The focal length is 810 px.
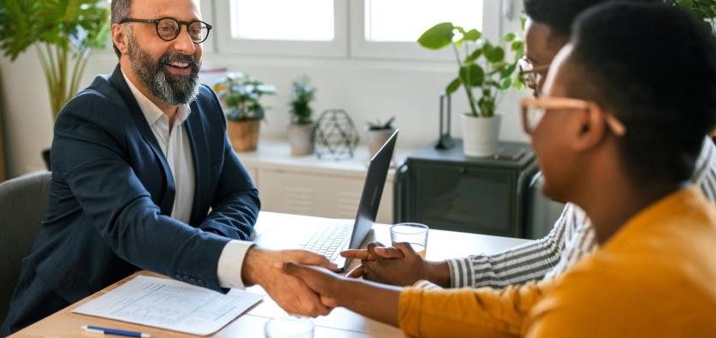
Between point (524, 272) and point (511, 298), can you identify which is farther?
point (524, 272)

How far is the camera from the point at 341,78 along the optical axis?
152 inches

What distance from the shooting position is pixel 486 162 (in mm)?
3180

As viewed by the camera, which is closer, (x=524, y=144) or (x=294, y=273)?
(x=294, y=273)

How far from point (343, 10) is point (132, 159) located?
212cm

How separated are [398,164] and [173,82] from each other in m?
1.51

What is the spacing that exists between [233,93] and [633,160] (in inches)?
112

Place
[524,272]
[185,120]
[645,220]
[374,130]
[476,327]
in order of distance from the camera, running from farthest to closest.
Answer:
1. [374,130]
2. [185,120]
3. [524,272]
4. [476,327]
5. [645,220]

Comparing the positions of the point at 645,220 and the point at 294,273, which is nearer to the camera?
the point at 645,220

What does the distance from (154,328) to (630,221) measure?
0.89m

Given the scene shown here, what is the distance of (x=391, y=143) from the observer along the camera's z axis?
195 cm

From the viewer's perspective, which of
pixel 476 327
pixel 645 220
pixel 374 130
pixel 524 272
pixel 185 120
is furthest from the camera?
pixel 374 130

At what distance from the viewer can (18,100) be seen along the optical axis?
4.52 metres

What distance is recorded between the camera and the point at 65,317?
156 centimetres

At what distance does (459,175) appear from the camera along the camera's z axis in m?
3.23

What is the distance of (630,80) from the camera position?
0.97 m

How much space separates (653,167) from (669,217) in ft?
0.24

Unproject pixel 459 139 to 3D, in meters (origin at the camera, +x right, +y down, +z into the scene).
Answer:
(0.46, -0.14, 3.67)

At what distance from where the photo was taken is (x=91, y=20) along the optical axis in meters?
3.83

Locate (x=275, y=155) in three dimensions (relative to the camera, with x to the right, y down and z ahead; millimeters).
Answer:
(-382, -62, 3724)

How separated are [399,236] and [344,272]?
0.15 meters

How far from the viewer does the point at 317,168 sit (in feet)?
11.6

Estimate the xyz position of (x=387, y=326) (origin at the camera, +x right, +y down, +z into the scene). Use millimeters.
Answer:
(55, 294, 1504)
